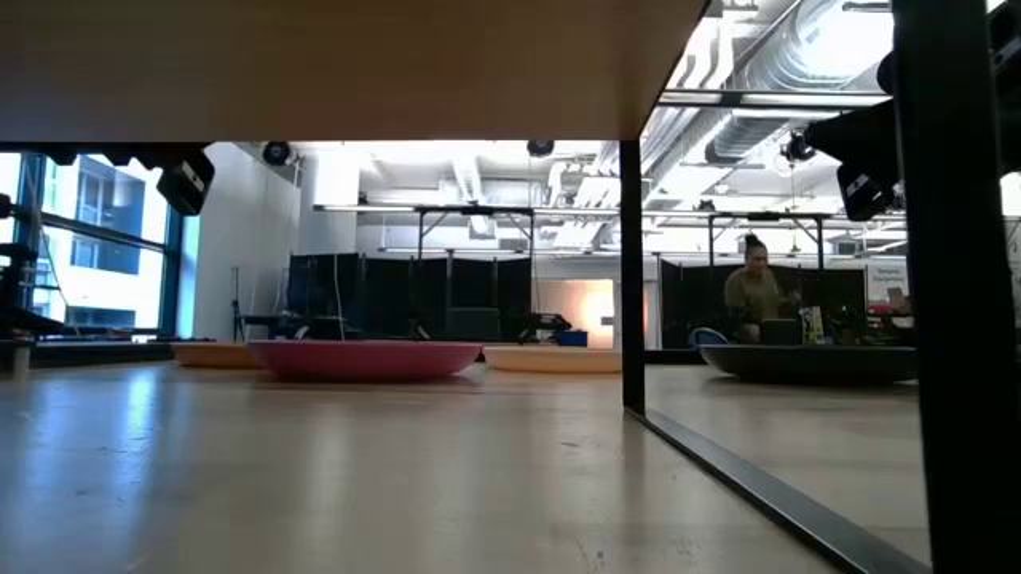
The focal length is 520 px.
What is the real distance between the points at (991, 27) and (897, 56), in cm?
8.7
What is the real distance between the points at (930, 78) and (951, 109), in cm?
6.3
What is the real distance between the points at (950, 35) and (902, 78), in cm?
4.3
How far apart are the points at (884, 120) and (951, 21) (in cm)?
8.3
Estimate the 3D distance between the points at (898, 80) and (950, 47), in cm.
4.1
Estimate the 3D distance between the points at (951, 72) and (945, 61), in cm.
1.3
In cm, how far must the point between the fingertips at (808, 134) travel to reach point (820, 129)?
0.9
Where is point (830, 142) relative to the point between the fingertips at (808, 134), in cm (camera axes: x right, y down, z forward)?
1.2, 0.8, -0.7
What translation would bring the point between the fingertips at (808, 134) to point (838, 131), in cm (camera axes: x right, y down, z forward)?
1.6, 0.1, -1.0
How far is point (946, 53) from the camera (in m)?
0.379
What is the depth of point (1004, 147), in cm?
36.2
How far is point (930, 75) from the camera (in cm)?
39.1
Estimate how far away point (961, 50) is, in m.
0.371
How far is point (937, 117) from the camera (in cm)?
34.6
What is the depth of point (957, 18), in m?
0.366
